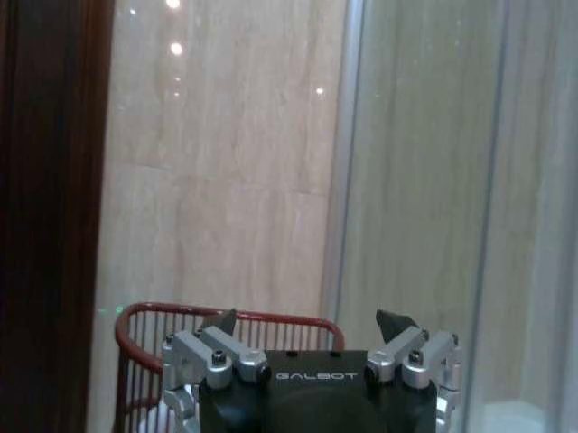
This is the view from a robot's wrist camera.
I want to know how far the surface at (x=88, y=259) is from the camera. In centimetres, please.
About 54.5 centimetres.

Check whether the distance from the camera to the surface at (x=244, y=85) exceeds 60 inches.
no

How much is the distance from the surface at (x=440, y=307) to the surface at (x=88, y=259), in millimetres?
It's about 628 millimetres.

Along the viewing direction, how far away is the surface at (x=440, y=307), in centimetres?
Maybe 47.0 centimetres.

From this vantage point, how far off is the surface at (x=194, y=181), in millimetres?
The surface at (x=194, y=181) sits about 630 millimetres away.

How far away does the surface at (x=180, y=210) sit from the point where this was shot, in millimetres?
About 622 millimetres from the camera.

